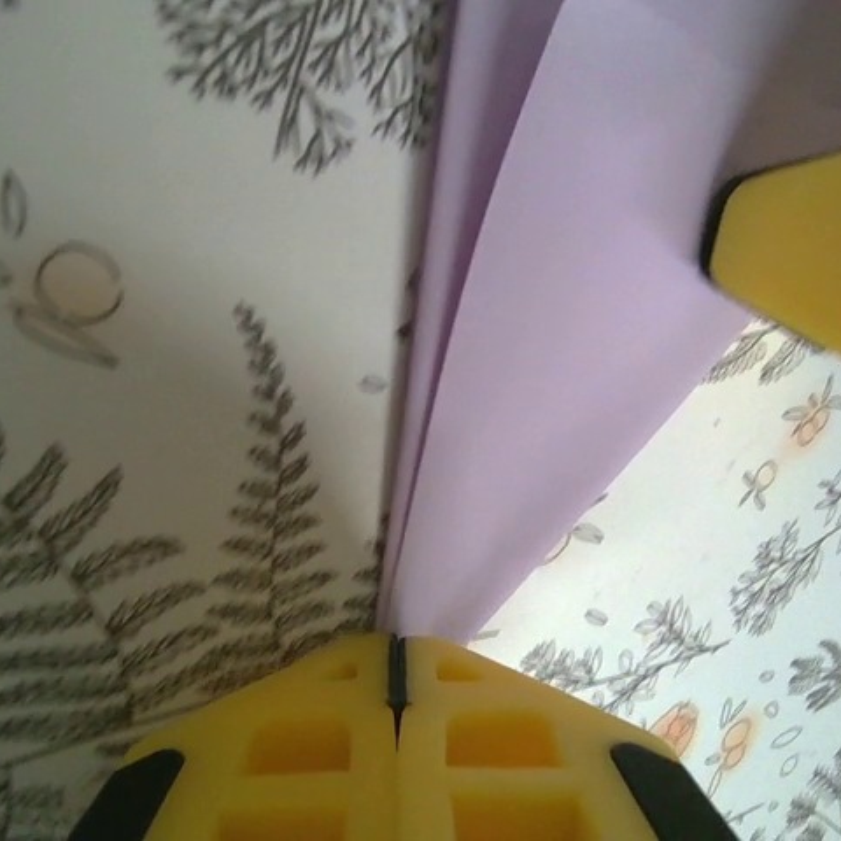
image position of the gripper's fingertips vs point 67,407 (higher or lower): lower
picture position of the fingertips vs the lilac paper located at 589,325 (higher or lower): lower
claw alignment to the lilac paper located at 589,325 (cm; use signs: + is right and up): (3, 4)
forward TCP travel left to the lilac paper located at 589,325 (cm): 2
